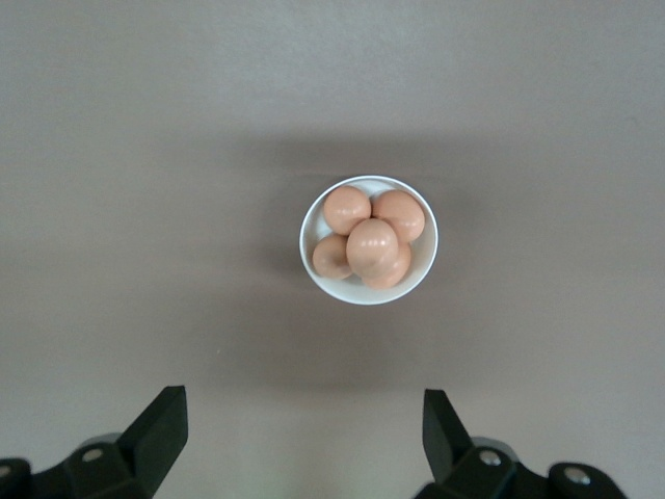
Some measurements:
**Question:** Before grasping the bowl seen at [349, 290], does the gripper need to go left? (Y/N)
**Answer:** N.

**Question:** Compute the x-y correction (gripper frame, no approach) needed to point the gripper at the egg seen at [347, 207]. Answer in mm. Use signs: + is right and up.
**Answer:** (23, 76)

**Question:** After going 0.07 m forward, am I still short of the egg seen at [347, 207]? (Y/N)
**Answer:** Y.

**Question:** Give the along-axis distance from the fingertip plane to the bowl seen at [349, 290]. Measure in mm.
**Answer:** 212

